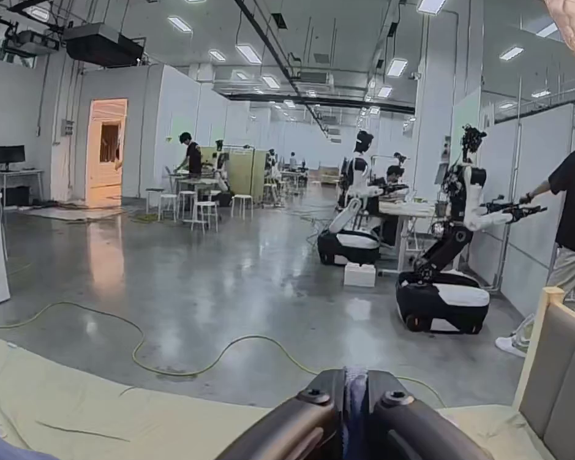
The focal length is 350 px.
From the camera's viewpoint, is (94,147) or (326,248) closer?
(326,248)

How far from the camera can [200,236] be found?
5.007m

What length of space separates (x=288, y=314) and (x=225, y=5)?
20.127ft

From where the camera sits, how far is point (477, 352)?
78.90 inches

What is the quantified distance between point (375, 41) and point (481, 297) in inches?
249.06

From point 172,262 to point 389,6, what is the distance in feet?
17.787

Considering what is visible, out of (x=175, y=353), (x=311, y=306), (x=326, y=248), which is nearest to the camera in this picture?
(x=175, y=353)

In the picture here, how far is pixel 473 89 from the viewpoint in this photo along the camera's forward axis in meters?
4.946

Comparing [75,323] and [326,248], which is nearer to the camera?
[75,323]

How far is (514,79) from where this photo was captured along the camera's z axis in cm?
549.9

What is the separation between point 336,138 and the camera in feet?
22.386

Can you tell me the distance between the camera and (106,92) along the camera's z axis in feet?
21.191

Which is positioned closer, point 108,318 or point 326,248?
point 108,318

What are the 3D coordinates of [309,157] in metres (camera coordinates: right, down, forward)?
(0.418, -1.441, 6.844)

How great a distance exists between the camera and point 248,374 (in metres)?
1.823

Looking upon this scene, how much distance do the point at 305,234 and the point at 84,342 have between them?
3787 millimetres

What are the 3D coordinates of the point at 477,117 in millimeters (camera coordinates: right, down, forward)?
(1811, -1110, 2906)

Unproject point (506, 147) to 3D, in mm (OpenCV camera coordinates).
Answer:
(2170, -840, 2933)

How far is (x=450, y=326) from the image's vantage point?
2275 mm

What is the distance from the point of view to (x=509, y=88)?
18.277 feet

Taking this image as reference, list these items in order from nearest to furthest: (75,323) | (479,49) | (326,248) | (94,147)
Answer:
(75,323) < (326,248) < (479,49) < (94,147)

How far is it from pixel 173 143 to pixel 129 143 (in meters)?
0.944

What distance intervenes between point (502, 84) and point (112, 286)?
7.225m
